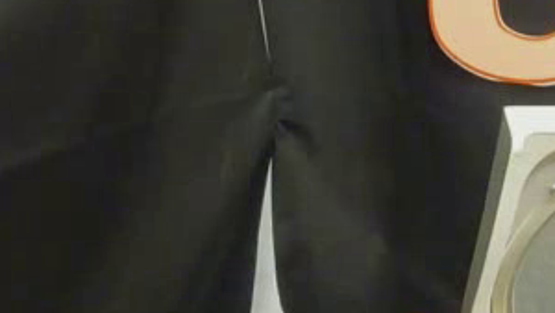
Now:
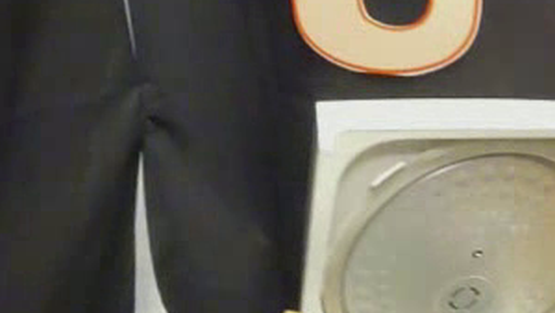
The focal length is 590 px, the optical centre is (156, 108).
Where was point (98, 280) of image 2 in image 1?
[221, 283]
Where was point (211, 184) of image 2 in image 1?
[339, 190]
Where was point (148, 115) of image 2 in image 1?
[280, 119]
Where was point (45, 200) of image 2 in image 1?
[180, 201]
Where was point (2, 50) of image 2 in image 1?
[147, 50]
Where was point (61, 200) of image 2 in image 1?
[195, 202]
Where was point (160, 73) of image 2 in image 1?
[293, 77]
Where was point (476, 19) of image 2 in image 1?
out of view
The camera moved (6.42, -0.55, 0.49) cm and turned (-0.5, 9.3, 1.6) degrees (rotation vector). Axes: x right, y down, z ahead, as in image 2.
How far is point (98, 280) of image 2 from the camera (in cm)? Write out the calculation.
In image 1: (221, 283)
Lens distortion: too large to triangulate
Depth by eye ≈ 99.7 cm
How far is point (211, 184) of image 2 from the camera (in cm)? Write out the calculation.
In image 1: (339, 190)
Lens distortion: too large to triangulate
Depth by eye ≈ 104.4 cm
